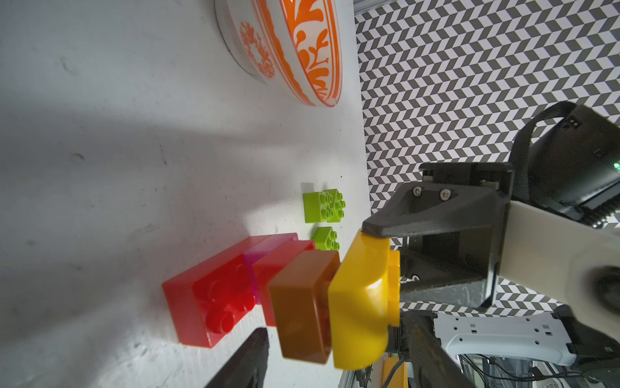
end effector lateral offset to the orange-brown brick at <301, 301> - 1.1 centimeters left
